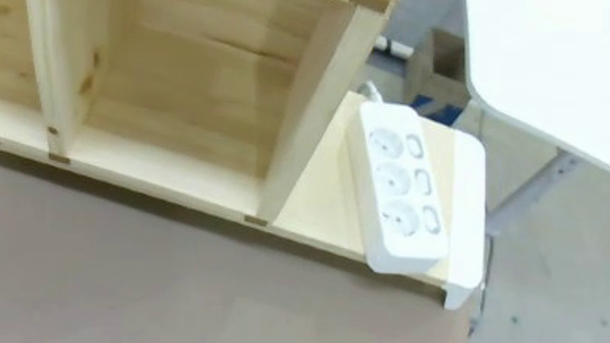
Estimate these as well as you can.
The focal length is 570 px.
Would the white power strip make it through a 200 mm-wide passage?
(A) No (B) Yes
(B)
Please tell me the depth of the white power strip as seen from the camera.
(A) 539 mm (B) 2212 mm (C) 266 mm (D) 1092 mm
(A)
